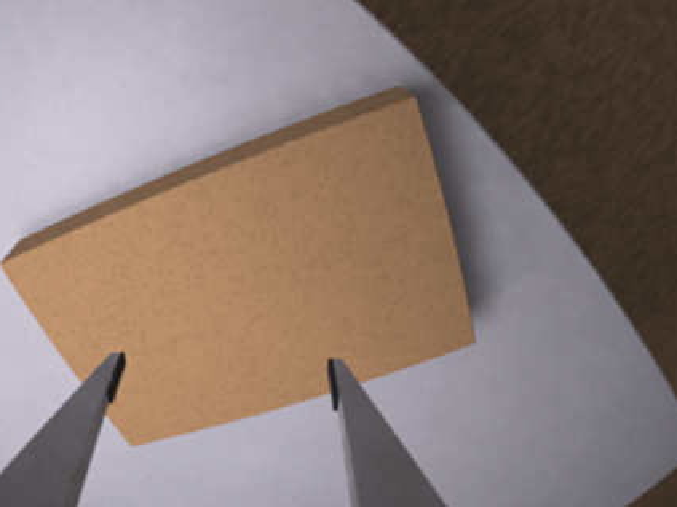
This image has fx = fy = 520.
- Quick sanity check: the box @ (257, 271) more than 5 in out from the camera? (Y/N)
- Y.
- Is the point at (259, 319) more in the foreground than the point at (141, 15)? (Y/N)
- N.
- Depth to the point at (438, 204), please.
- 11.3 in.
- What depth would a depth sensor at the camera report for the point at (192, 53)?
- 10.3 in.
